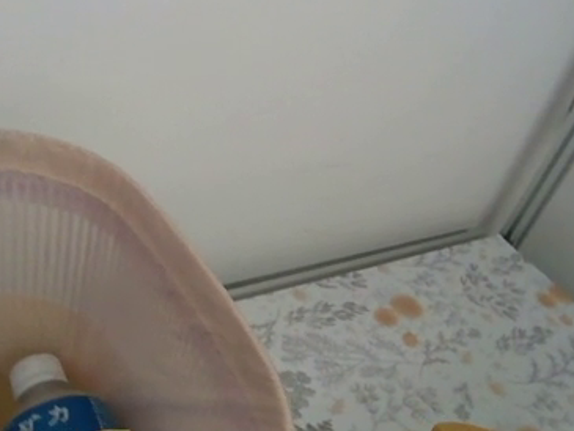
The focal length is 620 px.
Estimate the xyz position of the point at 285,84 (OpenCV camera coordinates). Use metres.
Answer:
(-0.002, -0.129, 0.610)

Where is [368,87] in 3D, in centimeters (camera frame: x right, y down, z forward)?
(8.8, -13.9, 67.8)

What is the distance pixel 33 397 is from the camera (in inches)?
13.18

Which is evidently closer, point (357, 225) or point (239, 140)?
point (239, 140)

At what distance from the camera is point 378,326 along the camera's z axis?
71.0 centimetres

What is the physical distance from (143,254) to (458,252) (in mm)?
660

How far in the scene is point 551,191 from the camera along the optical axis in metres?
0.921

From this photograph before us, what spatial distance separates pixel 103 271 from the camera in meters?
0.324

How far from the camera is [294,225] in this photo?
760 millimetres

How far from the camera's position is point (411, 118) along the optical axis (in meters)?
0.752

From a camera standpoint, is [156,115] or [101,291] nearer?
[101,291]

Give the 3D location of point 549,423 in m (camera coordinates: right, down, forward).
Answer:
(0.281, 0.223, 0.663)

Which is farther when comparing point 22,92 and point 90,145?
point 90,145

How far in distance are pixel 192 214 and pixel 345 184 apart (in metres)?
0.206

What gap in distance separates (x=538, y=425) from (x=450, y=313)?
0.162 meters

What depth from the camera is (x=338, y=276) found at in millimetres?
765

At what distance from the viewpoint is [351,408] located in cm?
60.8

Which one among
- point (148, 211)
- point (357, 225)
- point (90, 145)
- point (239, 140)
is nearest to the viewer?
point (148, 211)

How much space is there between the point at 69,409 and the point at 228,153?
35.1 centimetres

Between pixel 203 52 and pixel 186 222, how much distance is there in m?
0.192

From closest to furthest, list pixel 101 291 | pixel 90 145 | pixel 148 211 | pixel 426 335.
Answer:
pixel 148 211 → pixel 101 291 → pixel 90 145 → pixel 426 335

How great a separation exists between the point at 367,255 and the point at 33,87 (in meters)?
0.521

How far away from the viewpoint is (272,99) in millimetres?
615
